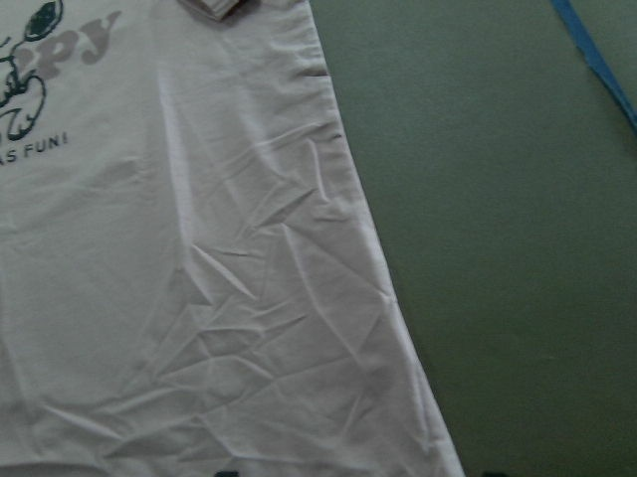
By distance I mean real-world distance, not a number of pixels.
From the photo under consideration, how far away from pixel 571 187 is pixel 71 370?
29.3 cm

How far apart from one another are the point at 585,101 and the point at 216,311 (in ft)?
0.790

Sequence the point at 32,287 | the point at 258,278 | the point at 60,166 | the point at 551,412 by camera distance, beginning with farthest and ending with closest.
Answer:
the point at 60,166, the point at 32,287, the point at 258,278, the point at 551,412

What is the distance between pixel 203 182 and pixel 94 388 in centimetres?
13.3

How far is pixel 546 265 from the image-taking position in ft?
0.767

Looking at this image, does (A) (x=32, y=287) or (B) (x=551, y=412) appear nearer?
(B) (x=551, y=412)

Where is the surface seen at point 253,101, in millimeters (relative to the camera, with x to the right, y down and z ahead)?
(-44, -90, 305)

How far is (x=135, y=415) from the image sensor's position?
0.243m

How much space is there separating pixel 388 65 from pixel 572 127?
116 mm

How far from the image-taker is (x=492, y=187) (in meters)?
0.254

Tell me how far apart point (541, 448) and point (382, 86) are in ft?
0.711

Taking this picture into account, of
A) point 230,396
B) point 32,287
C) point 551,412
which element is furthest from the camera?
point 32,287

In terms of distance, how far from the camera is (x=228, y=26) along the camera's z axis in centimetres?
33.3

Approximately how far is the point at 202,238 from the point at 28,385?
0.418ft

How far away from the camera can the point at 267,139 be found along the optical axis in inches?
11.49

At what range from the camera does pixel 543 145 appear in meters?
0.257

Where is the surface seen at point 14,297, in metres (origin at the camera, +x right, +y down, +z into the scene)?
(-0.188, 0.037, 0.282)

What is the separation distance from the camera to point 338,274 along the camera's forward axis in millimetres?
251

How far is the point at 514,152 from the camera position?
0.259 metres

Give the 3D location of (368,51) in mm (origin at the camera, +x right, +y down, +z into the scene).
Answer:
(32, -122, 302)

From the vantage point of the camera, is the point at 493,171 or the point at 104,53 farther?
the point at 104,53

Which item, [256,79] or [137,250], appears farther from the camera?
[256,79]

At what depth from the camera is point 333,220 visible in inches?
10.37
